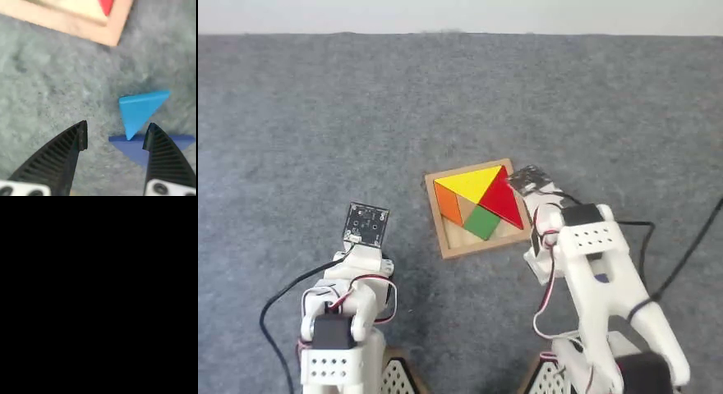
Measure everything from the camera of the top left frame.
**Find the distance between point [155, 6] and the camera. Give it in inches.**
4.4 in

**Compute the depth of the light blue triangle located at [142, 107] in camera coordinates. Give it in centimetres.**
12.8 cm

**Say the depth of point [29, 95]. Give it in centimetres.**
13.8 cm

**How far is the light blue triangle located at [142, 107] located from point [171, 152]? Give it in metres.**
0.039 m

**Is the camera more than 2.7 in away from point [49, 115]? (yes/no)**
yes

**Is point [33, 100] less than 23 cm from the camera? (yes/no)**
yes

